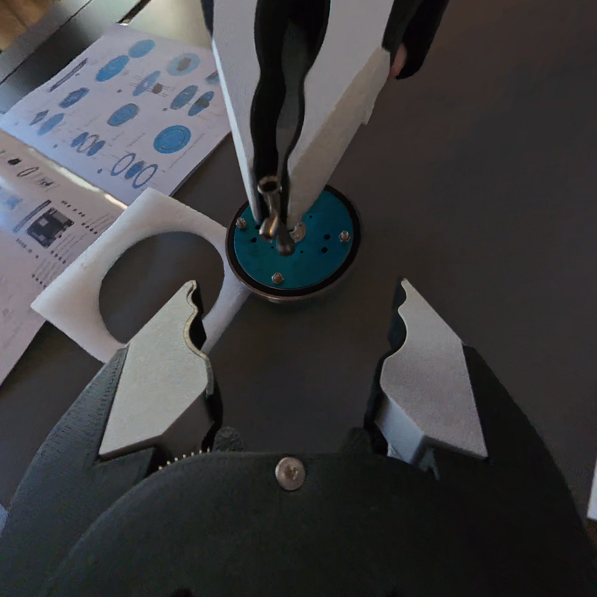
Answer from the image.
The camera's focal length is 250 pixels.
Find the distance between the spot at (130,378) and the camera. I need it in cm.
7 cm
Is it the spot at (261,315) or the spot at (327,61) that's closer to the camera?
the spot at (327,61)
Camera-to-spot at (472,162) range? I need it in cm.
20 cm
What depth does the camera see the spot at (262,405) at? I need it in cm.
16 cm
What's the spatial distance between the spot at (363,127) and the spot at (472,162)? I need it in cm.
10 cm
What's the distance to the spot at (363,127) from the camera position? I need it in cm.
22 cm
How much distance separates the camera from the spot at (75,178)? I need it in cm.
25 cm
